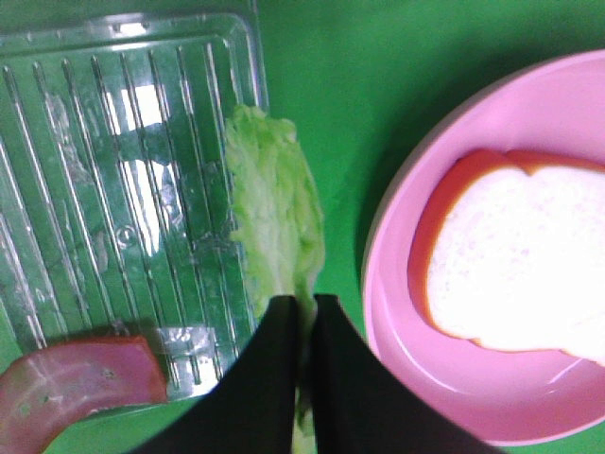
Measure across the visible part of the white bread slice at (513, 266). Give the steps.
Physical size ≈ 10.1 cm
Edge pixels: (501, 349), (530, 152)
Apparent size = √((530 − 501)² + (349 − 152)²) = 199 px
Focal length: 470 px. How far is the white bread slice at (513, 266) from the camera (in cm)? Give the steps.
Depth = focal length × physical size ÷ apparent size = 470 × 10.1 ÷ 199 = 23.9 cm
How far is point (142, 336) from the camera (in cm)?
22.2
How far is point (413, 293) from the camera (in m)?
0.23
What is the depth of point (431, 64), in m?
0.21
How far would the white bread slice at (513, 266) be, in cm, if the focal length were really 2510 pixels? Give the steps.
Depth = focal length × physical size ÷ apparent size = 2510 × 10.1 ÷ 199 = 127.4 cm
